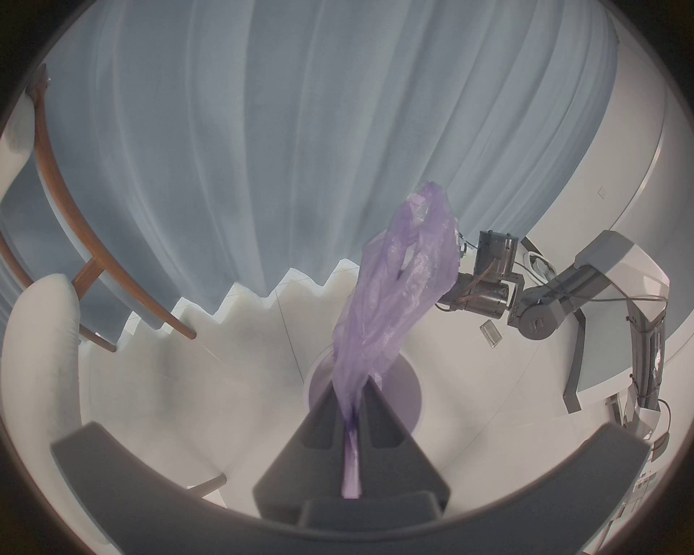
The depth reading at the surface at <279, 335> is 55.4 cm.
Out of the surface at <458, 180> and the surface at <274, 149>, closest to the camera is the surface at <274, 149>.
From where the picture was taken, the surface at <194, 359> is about 43.1 cm away.
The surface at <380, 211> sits 53.9 cm from the camera.
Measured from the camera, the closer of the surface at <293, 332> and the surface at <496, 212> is the surface at <293, 332>.
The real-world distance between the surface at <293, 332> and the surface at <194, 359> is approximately 32.1 cm.
